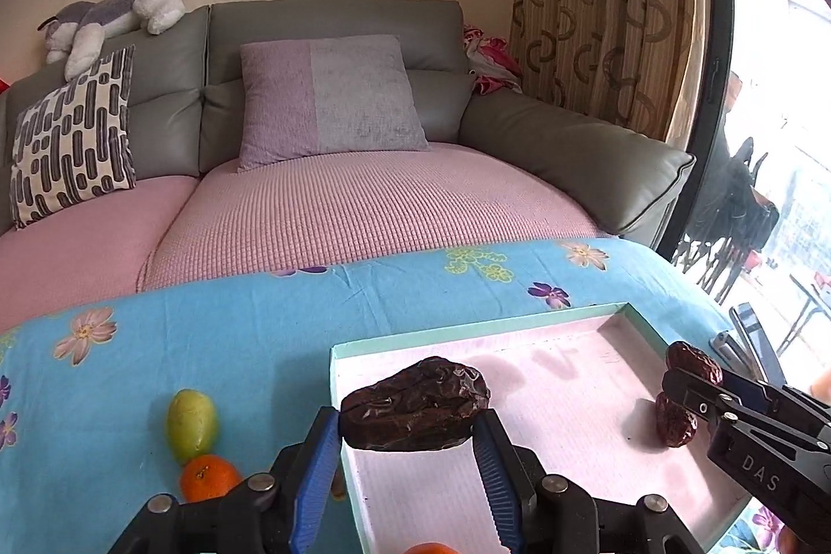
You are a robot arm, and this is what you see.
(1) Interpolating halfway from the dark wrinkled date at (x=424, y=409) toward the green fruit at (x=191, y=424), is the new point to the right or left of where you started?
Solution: left
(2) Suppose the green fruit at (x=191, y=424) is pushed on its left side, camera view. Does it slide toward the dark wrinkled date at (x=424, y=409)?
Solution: yes
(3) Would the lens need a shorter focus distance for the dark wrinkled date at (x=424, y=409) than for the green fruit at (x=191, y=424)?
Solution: yes
